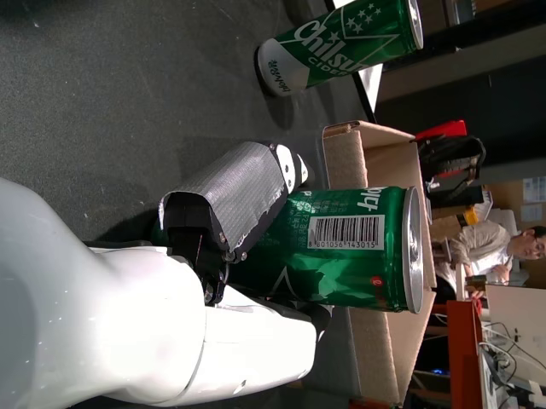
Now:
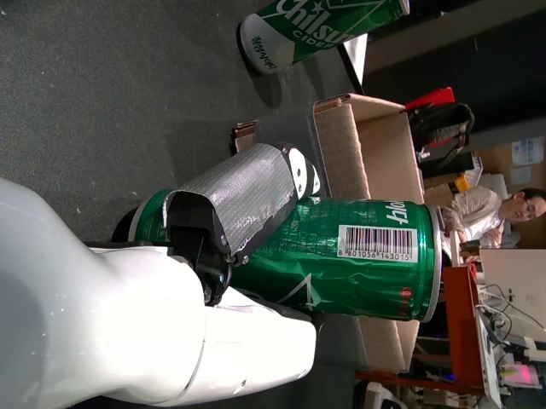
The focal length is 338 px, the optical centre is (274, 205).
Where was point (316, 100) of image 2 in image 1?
[326, 124]
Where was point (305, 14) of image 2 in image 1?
[322, 43]
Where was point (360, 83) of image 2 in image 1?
[372, 111]
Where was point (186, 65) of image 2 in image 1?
[203, 83]
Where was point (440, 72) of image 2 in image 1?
[454, 105]
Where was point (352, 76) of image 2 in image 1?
[365, 104]
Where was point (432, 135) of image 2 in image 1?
[442, 166]
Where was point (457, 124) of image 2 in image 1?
[468, 157]
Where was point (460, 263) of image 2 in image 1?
[465, 298]
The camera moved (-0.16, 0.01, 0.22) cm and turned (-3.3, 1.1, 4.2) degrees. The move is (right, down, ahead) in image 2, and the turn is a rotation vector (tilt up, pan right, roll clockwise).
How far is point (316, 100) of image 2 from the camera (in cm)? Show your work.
Same point in image 1: (326, 124)
Lens distortion: small
With the camera's turn undone = (326, 124) rotated by (3.3, -1.1, -4.2) degrees = (313, 100)
Disparity in x = 313 - 316 = -3 px, too small to triangulate
Depth by eye: about 39.7 cm
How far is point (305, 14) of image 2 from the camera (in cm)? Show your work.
Same point in image 1: (322, 43)
Lens distortion: small
With the camera's turn undone = (322, 43) rotated by (3.3, -1.1, -4.2) degrees = (304, 16)
Disparity in y = 16 - 14 = 2 px, too small to triangulate
Depth by eye: about 24.1 cm
